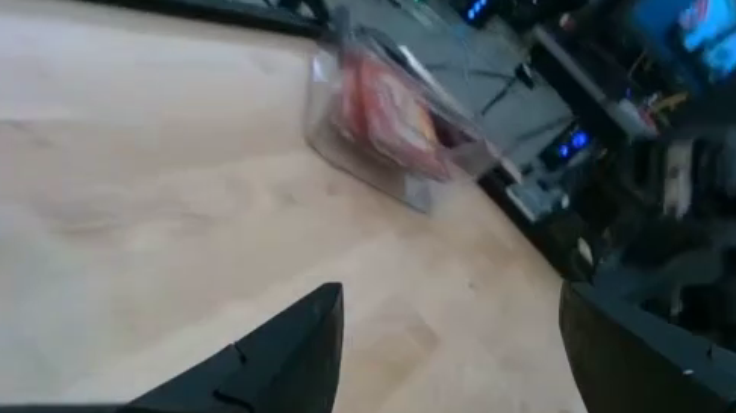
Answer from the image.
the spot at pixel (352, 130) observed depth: 17.0 in
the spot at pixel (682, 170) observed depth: 10.2 in
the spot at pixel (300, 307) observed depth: 3.6 in
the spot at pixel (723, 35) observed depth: 38.6 in
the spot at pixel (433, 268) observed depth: 16.3 in
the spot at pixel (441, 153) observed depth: 18.3 in
